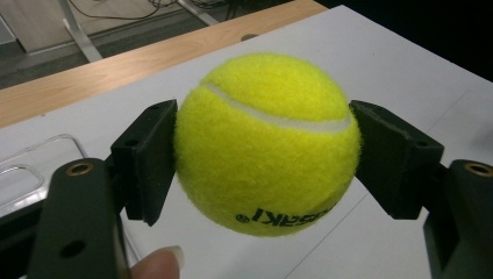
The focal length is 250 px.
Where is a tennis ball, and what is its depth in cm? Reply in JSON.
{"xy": [268, 131], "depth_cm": 7.7}
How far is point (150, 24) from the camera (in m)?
1.72
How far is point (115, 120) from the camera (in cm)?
29.7
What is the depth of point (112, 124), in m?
0.29
